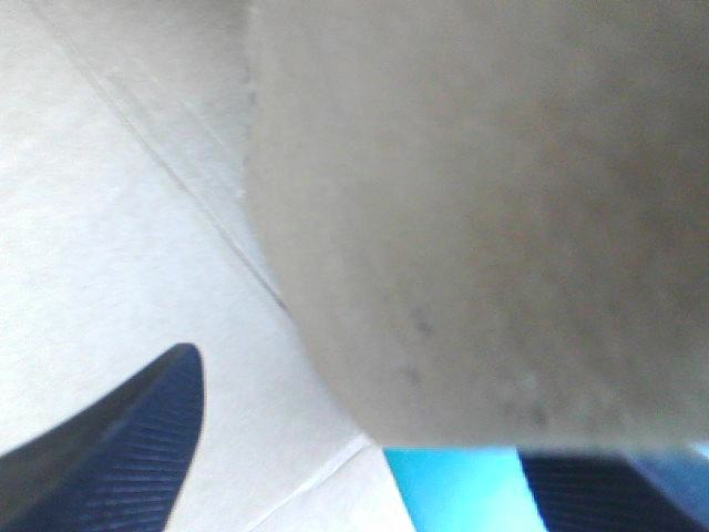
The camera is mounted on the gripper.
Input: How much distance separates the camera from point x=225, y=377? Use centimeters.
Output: 21 cm.
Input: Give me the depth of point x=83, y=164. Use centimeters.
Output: 24 cm.
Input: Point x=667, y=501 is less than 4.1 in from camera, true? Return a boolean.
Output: True
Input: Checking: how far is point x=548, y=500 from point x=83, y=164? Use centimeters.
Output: 22 cm.
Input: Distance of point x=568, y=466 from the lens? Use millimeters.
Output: 95 mm.
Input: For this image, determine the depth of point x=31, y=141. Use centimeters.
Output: 24 cm.
